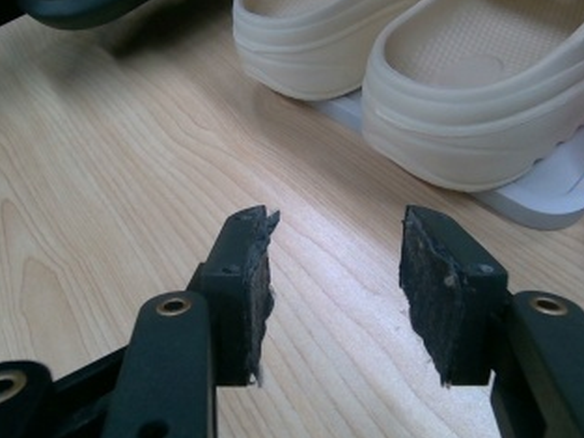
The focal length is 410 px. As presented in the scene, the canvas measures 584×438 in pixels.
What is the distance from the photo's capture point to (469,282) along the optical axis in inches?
2.83

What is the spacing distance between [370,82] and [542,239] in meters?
0.105

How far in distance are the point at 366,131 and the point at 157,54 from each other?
222 mm

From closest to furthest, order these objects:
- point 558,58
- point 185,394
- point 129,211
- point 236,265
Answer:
point 185,394, point 236,265, point 558,58, point 129,211

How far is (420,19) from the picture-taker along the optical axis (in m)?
0.191

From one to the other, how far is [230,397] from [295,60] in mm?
169

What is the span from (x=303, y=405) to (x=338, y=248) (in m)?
0.073

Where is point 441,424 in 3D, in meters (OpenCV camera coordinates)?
(0.055, 0.076, 0.147)

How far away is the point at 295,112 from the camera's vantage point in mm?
260

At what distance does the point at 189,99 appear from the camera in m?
0.290

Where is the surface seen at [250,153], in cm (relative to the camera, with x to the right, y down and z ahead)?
(-2.5, -4.0, 24.6)

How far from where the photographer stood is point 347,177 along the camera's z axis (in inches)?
8.73

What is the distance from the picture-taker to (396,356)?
164 millimetres

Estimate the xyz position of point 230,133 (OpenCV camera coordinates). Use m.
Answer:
(-0.039, -0.055, 0.261)

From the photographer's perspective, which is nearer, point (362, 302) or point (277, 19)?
point (362, 302)

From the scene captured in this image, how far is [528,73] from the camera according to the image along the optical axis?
0.147 m

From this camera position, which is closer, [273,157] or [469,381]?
[469,381]

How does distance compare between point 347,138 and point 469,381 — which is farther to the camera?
point 347,138

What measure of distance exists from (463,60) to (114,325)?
0.214 meters

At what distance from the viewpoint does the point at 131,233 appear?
0.749 feet

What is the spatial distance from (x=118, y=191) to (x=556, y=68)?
0.764 ft

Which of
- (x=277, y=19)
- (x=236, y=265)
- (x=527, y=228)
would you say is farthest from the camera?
(x=277, y=19)

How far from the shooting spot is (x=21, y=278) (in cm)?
22.5
